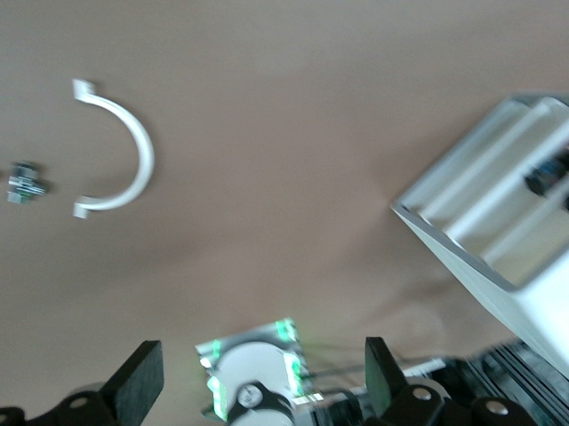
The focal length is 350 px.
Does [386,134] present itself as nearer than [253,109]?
No

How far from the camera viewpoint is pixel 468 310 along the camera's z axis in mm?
768

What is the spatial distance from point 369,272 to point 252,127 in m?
0.36

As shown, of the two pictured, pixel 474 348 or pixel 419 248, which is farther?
pixel 474 348

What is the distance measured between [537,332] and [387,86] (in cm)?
39.1

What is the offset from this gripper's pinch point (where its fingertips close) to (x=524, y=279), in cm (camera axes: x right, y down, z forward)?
(27.0, 0.6, 21.0)

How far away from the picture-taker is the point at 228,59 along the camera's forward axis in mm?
481

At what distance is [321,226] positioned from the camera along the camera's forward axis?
2.013 feet

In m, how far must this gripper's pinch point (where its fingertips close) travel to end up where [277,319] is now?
0.53

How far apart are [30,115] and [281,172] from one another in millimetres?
358

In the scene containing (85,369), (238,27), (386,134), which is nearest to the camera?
(238,27)

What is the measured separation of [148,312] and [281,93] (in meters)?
0.44

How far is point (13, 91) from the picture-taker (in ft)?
1.47

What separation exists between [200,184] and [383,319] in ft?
1.56

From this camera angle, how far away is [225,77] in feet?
1.60

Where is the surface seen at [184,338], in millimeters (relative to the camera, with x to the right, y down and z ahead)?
(-196, 233, 656)

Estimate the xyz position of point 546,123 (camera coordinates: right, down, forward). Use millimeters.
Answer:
(382, -138, 503)

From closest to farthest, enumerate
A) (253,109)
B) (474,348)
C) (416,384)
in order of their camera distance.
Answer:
(416,384) < (253,109) < (474,348)

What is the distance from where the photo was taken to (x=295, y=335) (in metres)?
0.70

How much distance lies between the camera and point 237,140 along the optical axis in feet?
1.73

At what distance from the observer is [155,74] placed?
0.47 metres

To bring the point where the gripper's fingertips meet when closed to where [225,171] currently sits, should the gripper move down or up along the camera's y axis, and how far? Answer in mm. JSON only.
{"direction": "up", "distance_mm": 134}

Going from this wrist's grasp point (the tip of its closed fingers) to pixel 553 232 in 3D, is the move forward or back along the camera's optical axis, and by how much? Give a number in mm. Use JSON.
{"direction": "forward", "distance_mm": 231}

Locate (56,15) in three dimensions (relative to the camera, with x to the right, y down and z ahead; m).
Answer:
(-0.287, -0.251, 0.426)

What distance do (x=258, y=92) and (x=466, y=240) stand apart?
36.2 cm

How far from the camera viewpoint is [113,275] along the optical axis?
577 millimetres

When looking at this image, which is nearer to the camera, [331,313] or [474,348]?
[331,313]
